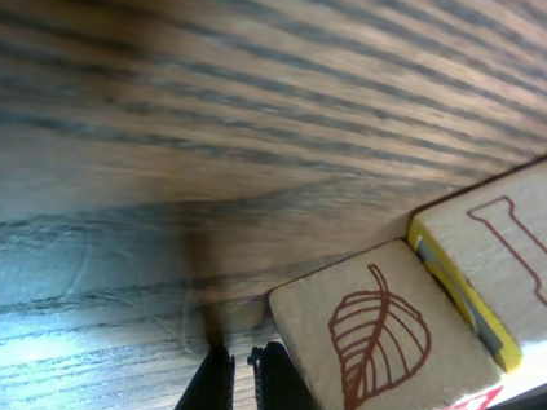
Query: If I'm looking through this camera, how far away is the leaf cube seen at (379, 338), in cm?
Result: 7.3 cm
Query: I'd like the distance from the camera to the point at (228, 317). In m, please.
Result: 0.084 m
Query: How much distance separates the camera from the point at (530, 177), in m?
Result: 0.081 m
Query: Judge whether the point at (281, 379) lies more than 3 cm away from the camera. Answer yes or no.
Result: Yes
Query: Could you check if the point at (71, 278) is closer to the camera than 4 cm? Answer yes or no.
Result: No
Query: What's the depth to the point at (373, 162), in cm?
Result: 6.6 cm
